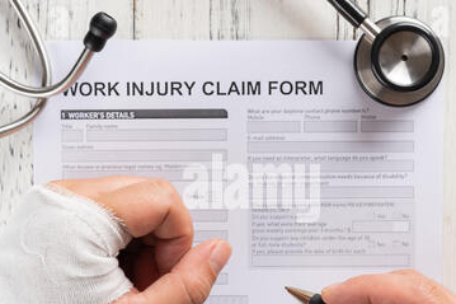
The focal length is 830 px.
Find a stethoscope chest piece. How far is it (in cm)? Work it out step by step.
Position in the image: (400, 62)
Edges: (365, 90), (435, 33)
Apparent size = √((435 - 365)² + (90 - 33)²) = 90 px
Physical size ≈ 4.5 cm
Depth = focal length · physical size / apparent size = 830 · 4.5 / 90 = 41.5 cm
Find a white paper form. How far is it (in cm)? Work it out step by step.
Position in the image: (255, 138)
Edges: (50, 46), (438, 275)
Apparent size = √((438 - 50)² + (275 - 46)²) = 451 px
Physical size ≈ 23.4 cm
Depth = focal length · physical size / apparent size = 830 · 23.4 / 451 = 43.1 cm
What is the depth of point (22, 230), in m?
0.394
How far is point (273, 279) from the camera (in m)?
0.435
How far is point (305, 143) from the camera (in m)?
0.432
